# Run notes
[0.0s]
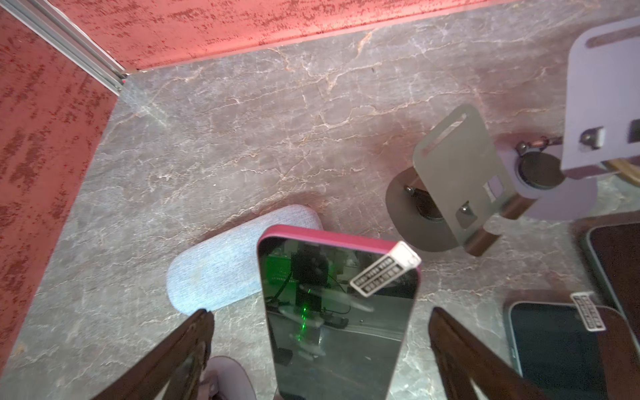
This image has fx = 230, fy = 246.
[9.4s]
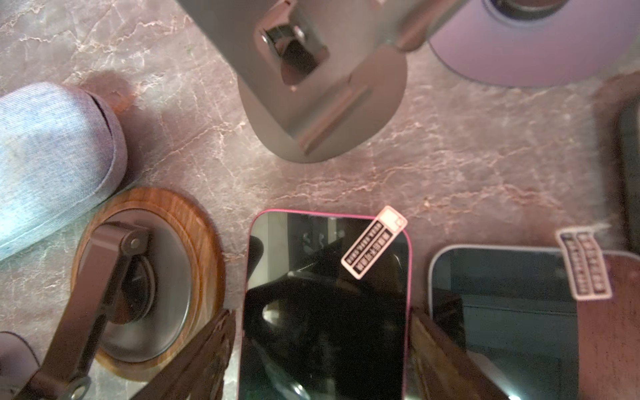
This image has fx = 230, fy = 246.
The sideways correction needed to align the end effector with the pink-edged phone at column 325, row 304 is 0.5 centimetres to the right.
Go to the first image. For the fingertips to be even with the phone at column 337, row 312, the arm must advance 1.1 centimetres.
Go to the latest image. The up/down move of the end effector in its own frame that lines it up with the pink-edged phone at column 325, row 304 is 0.2 centimetres up.
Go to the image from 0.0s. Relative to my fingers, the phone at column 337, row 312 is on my right.
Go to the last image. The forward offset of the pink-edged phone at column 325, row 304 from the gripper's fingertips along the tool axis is 0.7 centimetres.
